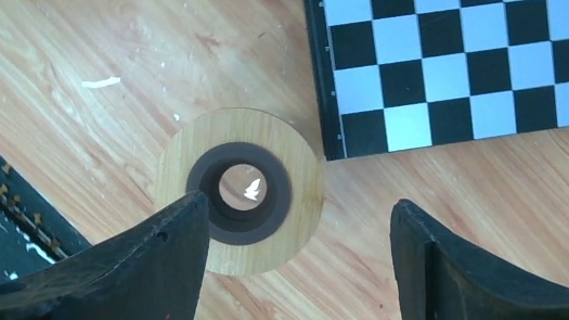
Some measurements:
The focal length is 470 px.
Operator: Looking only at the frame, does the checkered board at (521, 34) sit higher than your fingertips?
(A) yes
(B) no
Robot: A
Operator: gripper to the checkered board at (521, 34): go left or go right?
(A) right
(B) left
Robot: A
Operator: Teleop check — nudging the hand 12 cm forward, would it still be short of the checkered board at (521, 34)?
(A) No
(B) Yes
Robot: B
